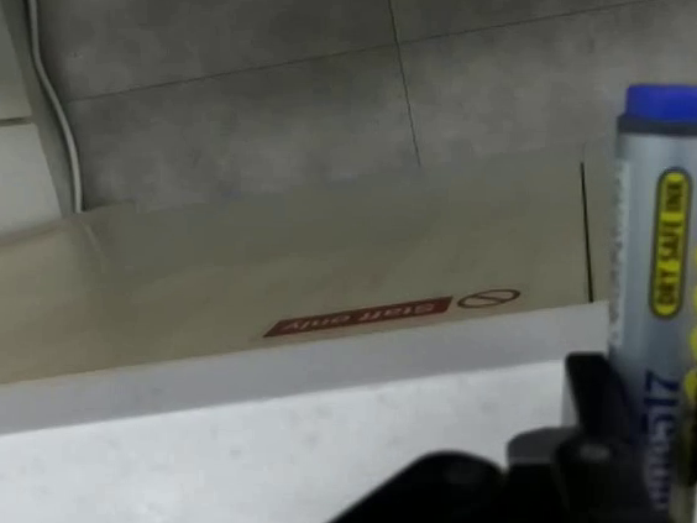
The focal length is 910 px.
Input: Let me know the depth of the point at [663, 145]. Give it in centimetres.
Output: 14.0 cm
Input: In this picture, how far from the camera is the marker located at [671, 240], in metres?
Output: 0.143 m
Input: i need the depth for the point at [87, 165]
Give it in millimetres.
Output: 1205 mm
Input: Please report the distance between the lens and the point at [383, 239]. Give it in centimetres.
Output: 50.7 cm
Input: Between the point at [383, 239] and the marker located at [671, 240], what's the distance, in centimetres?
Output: 36.6 cm
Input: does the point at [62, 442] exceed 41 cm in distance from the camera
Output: nope
